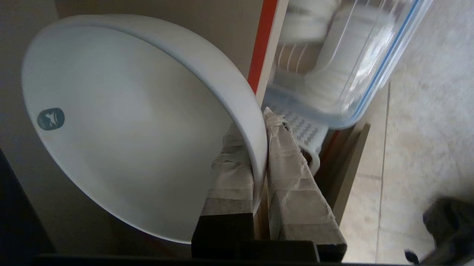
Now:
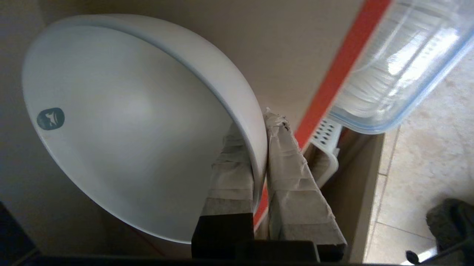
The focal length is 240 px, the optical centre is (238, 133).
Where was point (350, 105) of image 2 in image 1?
[320, 102]
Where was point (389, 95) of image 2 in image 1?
[349, 91]
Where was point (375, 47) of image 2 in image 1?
[332, 52]
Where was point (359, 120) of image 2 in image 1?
[330, 116]
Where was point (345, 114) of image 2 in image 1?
[317, 112]
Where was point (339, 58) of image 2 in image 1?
[256, 46]
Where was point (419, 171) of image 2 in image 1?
[411, 172]
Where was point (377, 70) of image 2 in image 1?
[334, 70]
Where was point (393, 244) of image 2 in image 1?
[398, 249]
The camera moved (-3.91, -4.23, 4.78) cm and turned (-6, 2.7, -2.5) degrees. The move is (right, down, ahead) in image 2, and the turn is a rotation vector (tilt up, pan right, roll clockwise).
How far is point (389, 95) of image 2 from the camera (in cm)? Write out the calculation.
Same point in image 1: (349, 91)
Lens distortion: small
Without the rotation = (349, 91) rotated by (6, -2.7, 2.5) degrees = (340, 70)
Shift in x = 340 - 389 = -49 px
Pixels from centre = 340 - 238 = 102 px
Depth = (focal length × move right - pixels from centre × move ahead) / shift = (240 × (-3.91) - 102 × 4.78) / (-49) = (-938.4 - 487.56) / (-49) = -1425.96 / (-49) = 29.1 cm
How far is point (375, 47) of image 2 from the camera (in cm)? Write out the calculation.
Same point in image 1: (332, 52)
Lens distortion: small
Without the rotation = (332, 52) rotated by (6, -2.7, 2.5) degrees = (327, 29)
Shift in x = 327 - 375 = -48 px
Pixels from centre = 327 - 238 = 89 px
Depth = (focal length × move right - pixels from centre × move ahead) / shift = (240 × (-3.91) - 89 × 4.78) / (-48) = (-938.4 - 425.42) / (-48) = -1363.82 / (-48) = 28.4 cm
